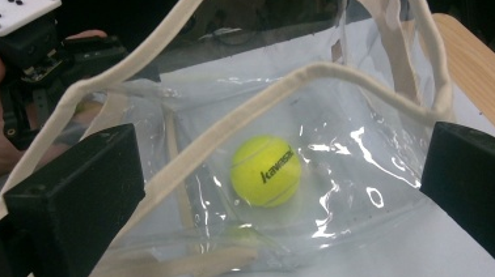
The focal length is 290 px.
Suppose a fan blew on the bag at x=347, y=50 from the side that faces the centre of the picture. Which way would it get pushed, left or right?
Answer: right
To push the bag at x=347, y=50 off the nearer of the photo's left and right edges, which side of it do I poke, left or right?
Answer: left
